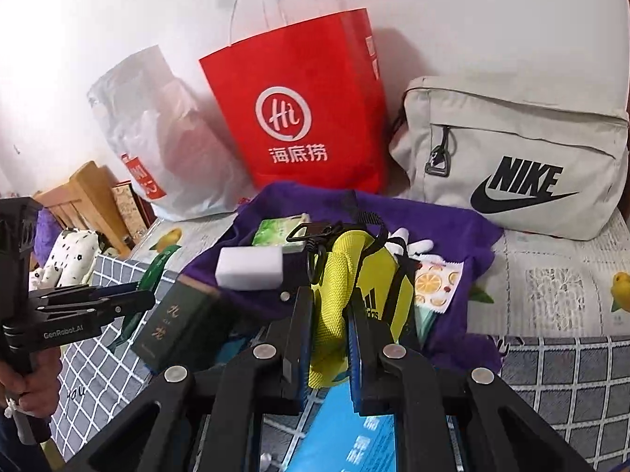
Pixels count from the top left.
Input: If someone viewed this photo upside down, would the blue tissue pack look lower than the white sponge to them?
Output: No.
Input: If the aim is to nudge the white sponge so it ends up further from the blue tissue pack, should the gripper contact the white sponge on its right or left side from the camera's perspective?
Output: Right.
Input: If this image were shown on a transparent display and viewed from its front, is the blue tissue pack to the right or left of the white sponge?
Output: Right.
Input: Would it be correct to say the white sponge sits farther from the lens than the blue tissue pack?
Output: Yes.
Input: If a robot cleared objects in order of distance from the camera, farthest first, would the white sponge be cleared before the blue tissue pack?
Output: Yes.
